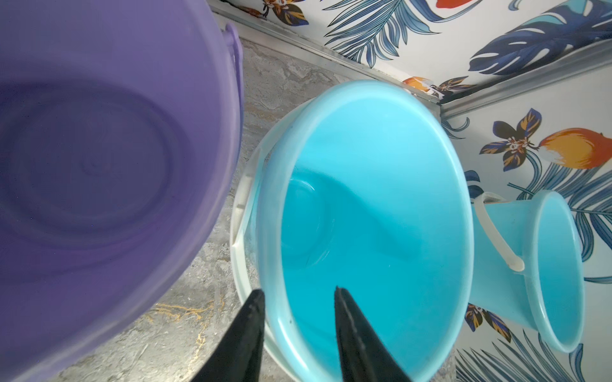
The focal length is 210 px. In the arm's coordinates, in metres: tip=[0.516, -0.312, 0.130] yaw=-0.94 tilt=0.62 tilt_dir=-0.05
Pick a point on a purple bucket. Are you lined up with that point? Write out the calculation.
Purple bucket: at (98, 148)
Spot straight below the gripper: (287, 286)
Offset right in the image: about -0.139 m
Offset up in the image: about 0.084 m
Image right, in the arm's axes = (cos(yaw), sin(yaw)) = (cos(-0.94), sin(-0.94)) = (0.590, -0.808)
Image up, in the arm's axes = (-sin(yaw), cos(yaw)) = (0.808, 0.590)
Move = offset right * image right + offset up * image up = -0.139 * (0.590, -0.808) + 0.084 * (0.808, 0.590) = (-0.014, 0.162) m
Target = tip + move = (0.516, -0.312) + (-0.014, 0.162) = (0.502, -0.150) m
Distance to move = sqrt((-0.014)^2 + 0.162^2) = 0.163 m
Lined up (within 0.02 m)? 0.163 >= 0.02, so no
